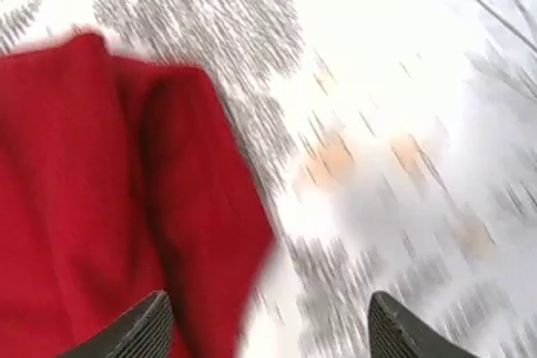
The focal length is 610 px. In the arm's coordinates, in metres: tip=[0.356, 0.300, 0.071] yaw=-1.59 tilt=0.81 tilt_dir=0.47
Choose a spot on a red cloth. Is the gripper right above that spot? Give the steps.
Red cloth: at (2, 203)
Going straight down, the gripper lands at: (350, 255)
Error right in the picture ≈ -0.132 m
Error up in the picture ≈ 0.012 m
Picture right, in the arm's axes = (cos(yaw), sin(yaw)) = (cos(-1.59), sin(-1.59)) = (-0.019, -1.000)
Picture up, in the arm's axes = (-sin(yaw), cos(yaw)) = (1.000, -0.019)
Move = error right * picture right + error up * picture up = -0.132 * (-0.019, -1.000) + 0.012 * (1.000, -0.019) = (0.015, 0.132) m
Goal = tip + move = (0.356, 0.300) + (0.015, 0.132) = (0.371, 0.432) m
Length of the move = sqrt(0.015^2 + 0.132^2) = 0.133 m
Lined up (within 0.02 m)? 0.133 >= 0.02, so no
